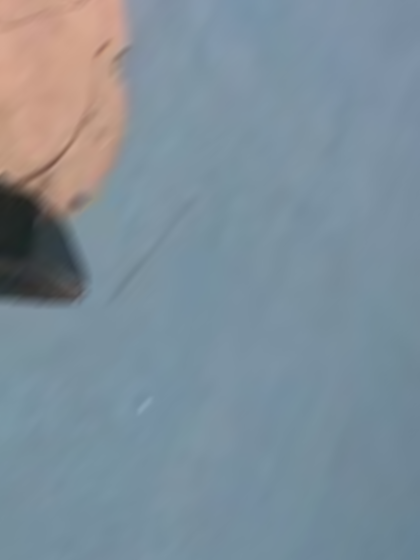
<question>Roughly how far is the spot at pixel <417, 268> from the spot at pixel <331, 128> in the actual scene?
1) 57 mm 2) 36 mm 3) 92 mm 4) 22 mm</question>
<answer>3)</answer>
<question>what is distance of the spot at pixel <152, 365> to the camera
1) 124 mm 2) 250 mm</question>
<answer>2)</answer>
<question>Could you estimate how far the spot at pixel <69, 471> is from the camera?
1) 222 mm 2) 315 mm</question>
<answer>1)</answer>
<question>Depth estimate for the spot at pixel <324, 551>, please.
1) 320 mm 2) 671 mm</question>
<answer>1)</answer>
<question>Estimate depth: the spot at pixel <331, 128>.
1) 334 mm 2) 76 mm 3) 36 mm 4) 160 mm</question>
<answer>1)</answer>
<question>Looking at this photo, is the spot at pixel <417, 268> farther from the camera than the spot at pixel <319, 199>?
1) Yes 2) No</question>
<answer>1)</answer>
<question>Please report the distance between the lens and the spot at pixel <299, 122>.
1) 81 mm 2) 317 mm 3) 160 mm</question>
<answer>2)</answer>
